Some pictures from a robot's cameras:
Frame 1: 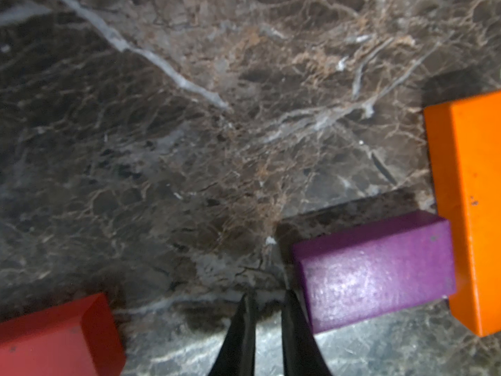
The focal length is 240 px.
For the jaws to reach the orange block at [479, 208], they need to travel 80 mm to the right, 36 mm up and 10 mm forward.
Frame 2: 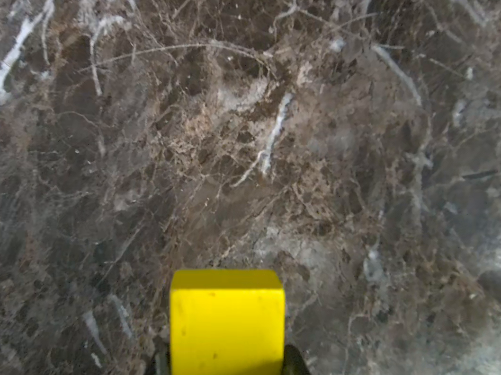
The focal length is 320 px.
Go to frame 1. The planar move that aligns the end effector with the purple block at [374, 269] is 40 mm to the right and 18 mm up.
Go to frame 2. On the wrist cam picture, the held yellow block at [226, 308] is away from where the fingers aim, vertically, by 24 mm up.
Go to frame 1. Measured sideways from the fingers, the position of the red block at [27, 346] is 76 mm to the left.
